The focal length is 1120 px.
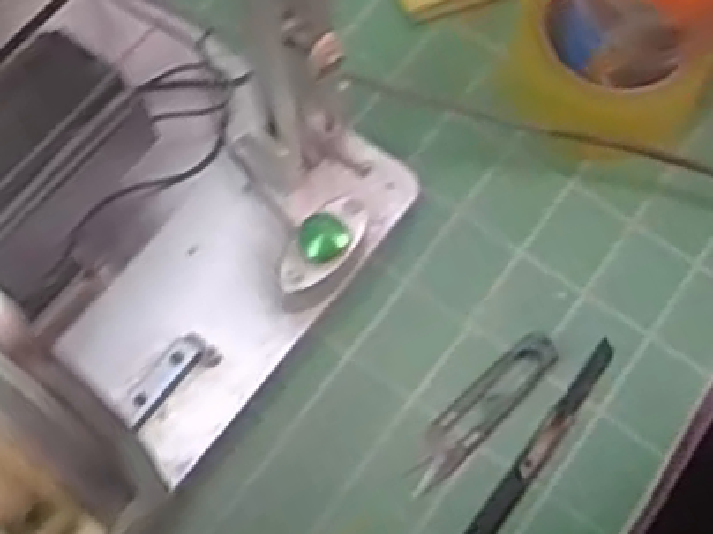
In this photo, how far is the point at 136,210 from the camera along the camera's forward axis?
56.3 cm

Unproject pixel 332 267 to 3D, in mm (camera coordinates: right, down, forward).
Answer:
(-11, 0, 529)

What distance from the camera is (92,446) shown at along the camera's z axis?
36.8 centimetres

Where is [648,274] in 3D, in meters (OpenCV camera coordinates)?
(0.151, 0.004, 0.578)

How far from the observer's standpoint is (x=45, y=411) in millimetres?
351

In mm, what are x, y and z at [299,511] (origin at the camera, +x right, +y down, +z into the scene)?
(-27, 116, 538)

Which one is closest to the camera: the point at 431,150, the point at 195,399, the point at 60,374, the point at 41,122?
the point at 60,374

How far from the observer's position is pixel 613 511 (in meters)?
0.529

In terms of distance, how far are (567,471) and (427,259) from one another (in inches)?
4.92

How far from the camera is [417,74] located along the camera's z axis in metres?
0.637

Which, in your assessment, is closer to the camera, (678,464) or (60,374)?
(60,374)

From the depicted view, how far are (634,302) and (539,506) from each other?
0.393 feet

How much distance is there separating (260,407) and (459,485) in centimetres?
10.3

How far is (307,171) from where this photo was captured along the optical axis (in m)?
0.571

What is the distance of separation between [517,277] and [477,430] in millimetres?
84

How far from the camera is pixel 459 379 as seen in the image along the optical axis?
551 mm

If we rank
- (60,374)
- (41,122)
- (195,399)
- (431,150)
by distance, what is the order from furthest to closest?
(431,150)
(195,399)
(41,122)
(60,374)

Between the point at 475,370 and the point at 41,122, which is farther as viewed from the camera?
the point at 475,370

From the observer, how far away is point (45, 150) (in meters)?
0.463

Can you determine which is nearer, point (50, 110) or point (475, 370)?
point (50, 110)

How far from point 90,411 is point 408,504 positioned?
0.696 feet

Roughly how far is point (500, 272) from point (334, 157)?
0.104m

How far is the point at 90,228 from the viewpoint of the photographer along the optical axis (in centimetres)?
54.7
